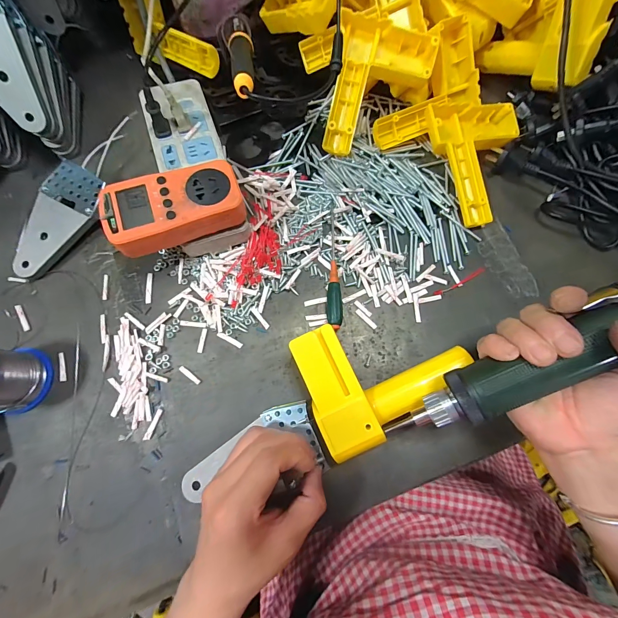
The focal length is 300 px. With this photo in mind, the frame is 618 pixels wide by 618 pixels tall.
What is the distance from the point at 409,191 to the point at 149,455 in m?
0.401

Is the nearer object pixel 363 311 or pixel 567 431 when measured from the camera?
pixel 567 431

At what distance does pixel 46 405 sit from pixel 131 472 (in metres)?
0.115

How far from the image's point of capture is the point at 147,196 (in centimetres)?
28.8

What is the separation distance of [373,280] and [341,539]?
0.285 meters

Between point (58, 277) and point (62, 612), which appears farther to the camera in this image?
point (58, 277)

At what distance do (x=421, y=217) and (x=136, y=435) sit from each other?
1.271ft

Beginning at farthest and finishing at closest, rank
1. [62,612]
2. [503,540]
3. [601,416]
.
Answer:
[503,540]
[62,612]
[601,416]

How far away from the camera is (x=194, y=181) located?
29.6 centimetres

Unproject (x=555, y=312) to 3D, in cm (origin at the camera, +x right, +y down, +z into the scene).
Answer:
(17.1, 0.2, 21.1)

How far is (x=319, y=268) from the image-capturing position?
1.132 ft

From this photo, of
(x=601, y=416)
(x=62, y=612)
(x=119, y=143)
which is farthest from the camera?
(x=119, y=143)

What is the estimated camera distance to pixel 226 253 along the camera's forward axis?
1.115 feet

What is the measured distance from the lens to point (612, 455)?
0.203 m

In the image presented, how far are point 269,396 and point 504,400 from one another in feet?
0.669

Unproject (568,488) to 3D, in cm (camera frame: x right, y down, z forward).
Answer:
(19.8, 13.7, 23.1)

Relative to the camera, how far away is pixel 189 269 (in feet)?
1.123

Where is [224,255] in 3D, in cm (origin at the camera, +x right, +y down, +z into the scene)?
(-9.4, -6.0, 33.9)

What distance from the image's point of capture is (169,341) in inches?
12.83

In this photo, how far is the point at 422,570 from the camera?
0.234 m

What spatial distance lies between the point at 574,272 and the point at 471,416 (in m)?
0.254

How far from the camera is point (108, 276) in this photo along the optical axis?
34.8 cm

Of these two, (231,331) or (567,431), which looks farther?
(231,331)
